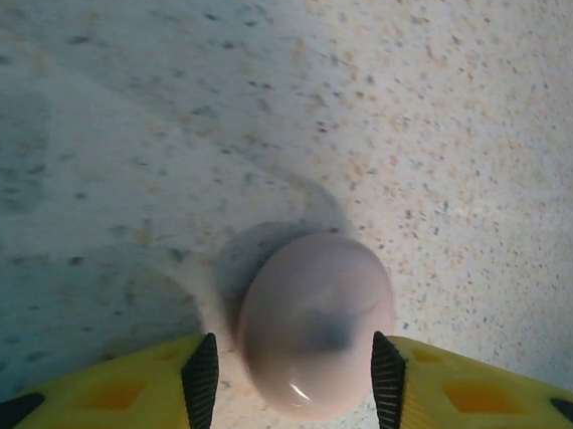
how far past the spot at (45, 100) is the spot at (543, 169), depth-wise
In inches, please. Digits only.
6.3
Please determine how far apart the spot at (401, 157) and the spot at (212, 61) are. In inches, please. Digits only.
3.1
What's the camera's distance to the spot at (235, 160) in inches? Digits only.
3.8
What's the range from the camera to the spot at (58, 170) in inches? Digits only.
2.9
